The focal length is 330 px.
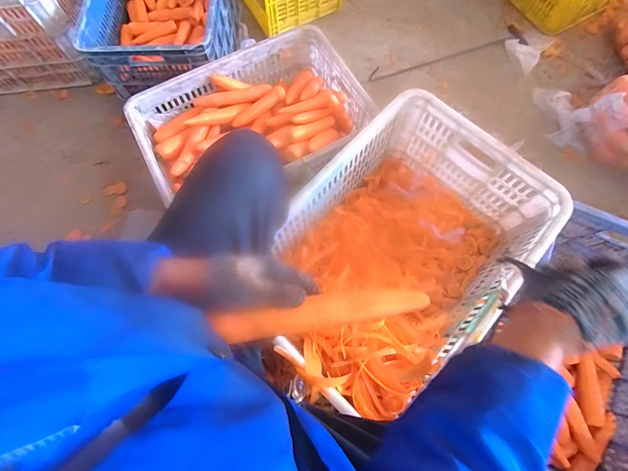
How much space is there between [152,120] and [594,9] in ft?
5.26

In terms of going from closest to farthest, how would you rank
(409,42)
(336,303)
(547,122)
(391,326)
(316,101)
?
(336,303), (391,326), (316,101), (547,122), (409,42)

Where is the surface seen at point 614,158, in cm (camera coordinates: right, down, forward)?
(88.8, -22.7, 98.3)

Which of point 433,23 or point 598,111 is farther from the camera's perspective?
point 433,23

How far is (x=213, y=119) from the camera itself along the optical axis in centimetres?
82.9

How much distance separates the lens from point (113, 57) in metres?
0.88

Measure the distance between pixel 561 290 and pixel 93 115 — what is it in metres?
1.33

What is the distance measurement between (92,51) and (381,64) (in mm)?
888

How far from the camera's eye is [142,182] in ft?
3.34

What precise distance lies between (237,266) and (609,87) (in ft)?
4.04

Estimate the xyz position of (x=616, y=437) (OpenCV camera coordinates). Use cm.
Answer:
(66.5, 44.4, 73.0)

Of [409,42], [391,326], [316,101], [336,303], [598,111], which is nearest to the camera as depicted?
[336,303]

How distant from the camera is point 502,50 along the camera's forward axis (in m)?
1.19

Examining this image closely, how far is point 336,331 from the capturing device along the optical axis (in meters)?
0.64

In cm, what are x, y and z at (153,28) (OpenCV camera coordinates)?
(-49.3, -63.5, 102.1)

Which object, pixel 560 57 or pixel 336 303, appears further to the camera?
pixel 560 57

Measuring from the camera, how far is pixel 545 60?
1189mm

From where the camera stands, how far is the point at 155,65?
3.022 ft

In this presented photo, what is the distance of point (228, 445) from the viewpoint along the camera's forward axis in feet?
0.76

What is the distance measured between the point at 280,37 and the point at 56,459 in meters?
0.92

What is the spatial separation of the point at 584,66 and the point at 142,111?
1473mm

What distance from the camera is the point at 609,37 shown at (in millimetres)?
1205
